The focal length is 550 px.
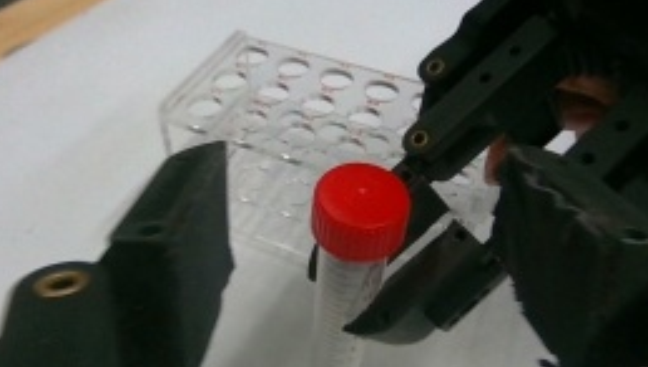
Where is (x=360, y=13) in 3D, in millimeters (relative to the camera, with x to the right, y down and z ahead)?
(31, -145, 462)

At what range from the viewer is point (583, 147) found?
127 millimetres

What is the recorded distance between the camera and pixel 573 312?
0.256ft

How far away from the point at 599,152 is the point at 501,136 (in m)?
0.048

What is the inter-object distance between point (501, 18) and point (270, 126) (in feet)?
0.408

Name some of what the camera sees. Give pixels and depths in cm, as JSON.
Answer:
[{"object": "red cap", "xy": [360, 212], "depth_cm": 11.5}]

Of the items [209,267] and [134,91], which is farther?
[134,91]

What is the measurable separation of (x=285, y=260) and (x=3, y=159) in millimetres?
187

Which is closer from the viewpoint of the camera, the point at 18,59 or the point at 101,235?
the point at 101,235

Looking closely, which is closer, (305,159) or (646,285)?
(646,285)

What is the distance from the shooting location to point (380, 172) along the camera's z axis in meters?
0.124

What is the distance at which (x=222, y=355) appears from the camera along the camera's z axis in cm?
24.6

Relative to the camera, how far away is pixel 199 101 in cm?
25.2

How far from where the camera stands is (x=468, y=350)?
252mm

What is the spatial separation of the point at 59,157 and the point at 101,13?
175mm

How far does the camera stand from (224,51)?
0.282 meters

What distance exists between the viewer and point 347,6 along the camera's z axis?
1.545 ft

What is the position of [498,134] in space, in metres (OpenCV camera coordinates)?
(0.051, -0.015, 0.162)
